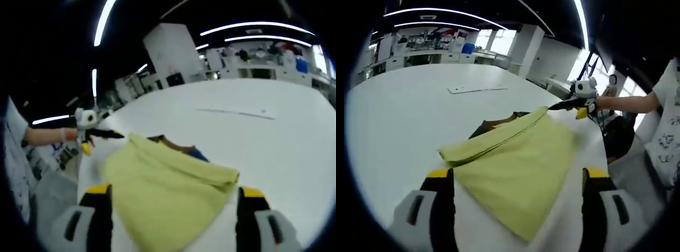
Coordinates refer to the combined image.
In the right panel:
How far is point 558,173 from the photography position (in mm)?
205

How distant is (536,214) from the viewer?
0.402ft

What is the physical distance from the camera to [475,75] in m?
0.575

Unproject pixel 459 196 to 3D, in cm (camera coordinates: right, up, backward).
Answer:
(-7.8, -10.1, -11.1)

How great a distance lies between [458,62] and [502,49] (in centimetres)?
410.1

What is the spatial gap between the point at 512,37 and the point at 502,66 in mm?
3574

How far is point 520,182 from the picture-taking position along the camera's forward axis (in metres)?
0.162

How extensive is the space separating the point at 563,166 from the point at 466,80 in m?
0.518

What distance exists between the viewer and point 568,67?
401.8 cm

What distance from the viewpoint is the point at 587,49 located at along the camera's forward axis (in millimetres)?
3072

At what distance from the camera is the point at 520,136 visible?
262mm

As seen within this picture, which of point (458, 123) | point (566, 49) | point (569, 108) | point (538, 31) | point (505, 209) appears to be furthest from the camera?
point (566, 49)

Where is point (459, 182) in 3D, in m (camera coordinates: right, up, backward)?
(-0.083, -0.087, -0.129)

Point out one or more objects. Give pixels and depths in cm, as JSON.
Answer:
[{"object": "garment", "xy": [512, 163], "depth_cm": 19.1}, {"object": "thin flat sheet", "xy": [475, 89], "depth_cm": 40.7}]

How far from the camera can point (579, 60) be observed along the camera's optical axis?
143.73 inches

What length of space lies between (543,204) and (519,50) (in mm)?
4741

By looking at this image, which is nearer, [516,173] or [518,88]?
[516,173]

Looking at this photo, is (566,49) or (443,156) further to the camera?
(566,49)
